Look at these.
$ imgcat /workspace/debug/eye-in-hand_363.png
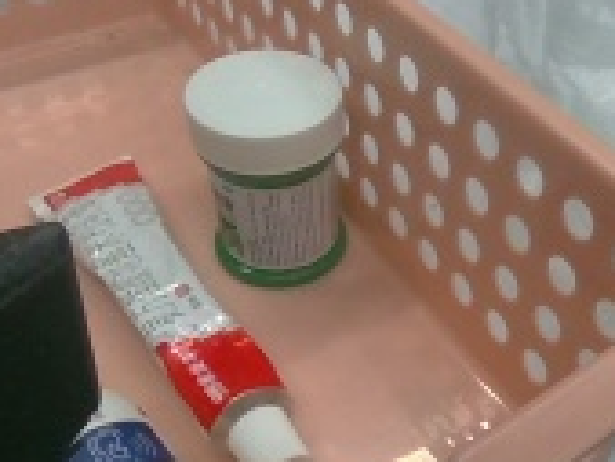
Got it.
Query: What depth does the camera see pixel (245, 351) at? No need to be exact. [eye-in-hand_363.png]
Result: Around 20 cm.
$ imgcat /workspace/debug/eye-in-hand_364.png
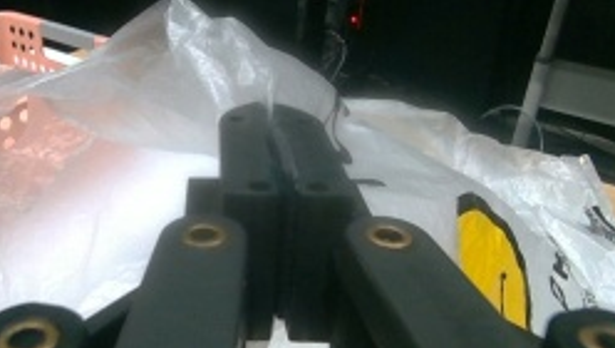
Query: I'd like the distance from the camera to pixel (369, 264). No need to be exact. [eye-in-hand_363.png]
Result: Around 24 cm.
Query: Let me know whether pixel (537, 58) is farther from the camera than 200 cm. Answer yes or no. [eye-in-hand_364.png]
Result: No.
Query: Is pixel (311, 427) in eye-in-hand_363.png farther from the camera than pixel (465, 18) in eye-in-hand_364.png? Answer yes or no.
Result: No.
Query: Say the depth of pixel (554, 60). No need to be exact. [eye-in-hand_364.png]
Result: Around 158 cm.
